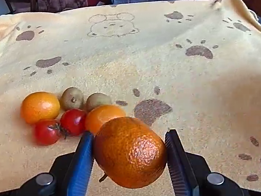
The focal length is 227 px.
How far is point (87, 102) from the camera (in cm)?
24.7
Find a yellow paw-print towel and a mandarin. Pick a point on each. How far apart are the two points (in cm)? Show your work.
Yellow paw-print towel: at (131, 56), depth ≈ 33.7 cm
Mandarin: at (129, 158), depth ≈ 10.1 cm
Offset in the image plane ≈ 7.0 cm
Depth offset = 33.7 − 10.1 = 23.6 cm
Total distance = √(offset in the image plane² + depth offset²) = √(7.0² + 23.6²) = 24.6 cm
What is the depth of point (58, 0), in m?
1.56
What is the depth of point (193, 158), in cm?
9.3
